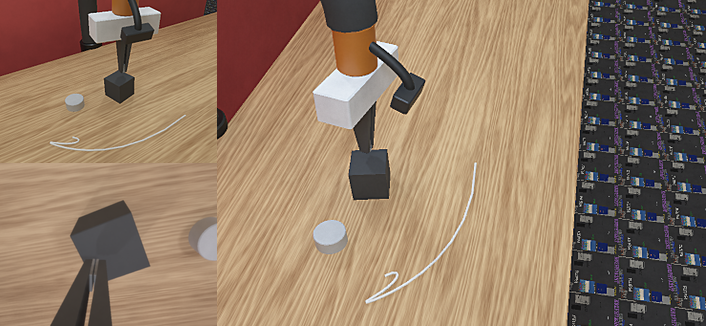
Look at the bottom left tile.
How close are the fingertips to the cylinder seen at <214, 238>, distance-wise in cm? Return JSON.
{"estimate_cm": 13.4}
